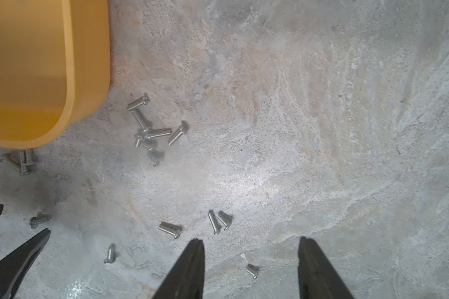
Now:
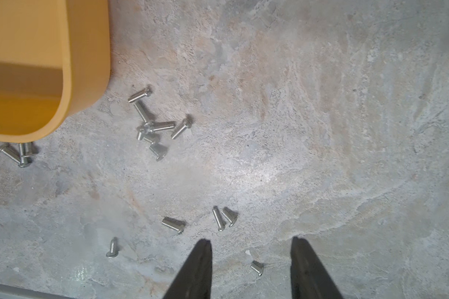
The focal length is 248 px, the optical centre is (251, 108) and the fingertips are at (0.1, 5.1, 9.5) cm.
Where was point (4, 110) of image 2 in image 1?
[8, 119]
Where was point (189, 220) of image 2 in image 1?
[185, 224]
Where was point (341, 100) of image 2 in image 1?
[328, 105]
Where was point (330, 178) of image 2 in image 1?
[320, 180]
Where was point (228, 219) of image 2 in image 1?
[224, 223]
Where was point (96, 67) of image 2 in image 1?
[98, 76]
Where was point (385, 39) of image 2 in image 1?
[366, 48]
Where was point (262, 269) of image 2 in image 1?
[257, 272]
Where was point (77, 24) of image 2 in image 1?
[81, 37]
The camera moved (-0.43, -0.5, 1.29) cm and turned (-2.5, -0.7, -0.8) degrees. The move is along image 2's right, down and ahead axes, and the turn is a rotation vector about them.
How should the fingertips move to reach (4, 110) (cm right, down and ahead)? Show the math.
Match in image 1: (8, 119)
Lens distortion: small, but non-square pixels can throw off triangulation
Depth ≈ 21.7 cm
Right of the camera = (x − centre x) × depth ÷ focal length = (4 − 251) × 21.7 ÷ 248 = -21.6 cm
Down from the camera = (y − centre y) × depth ÷ focal length = (110 − 108) × 21.7 ÷ 248 = 0.2 cm
From the fingertips = (right, down, depth) − fingertips = (-21.6, 0.2, 21.7) − (0.1, 5.1, 9.5) = (-21.7, -4.9, 12.2) cm
Between the fingers? no
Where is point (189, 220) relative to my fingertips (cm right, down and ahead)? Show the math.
Match in image 1: (185, 224)
Lens distortion: small
Corrected for the turn = (185, 224) rotated by (2.5, 0.7, 0.8) degrees = (188, 210)
Parallax in y = 210 − 220 = -10 px
Pixels from centre = 210 − 108 = 102 px
Depth = (focal length × move down − pixels from centre × move ahead) ÷ parallax = (248 × (-0.5) − 102 × 1.29) ÷ (-10) = (-124 − 131.58) ÷ (-10) = -255.58 ÷ (-10) = 25.6 cm
Right of the camera ≈ -6.4 cm
Down from the camera ≈ 10.7 cm
From the fingertips = (right, down, depth) − fingertips = (-6.4, 10.7, 25.6) − (0.1, 5.1, 9.5) = (-6.5, 5.6, 16.1) cm
Between the fingers? no
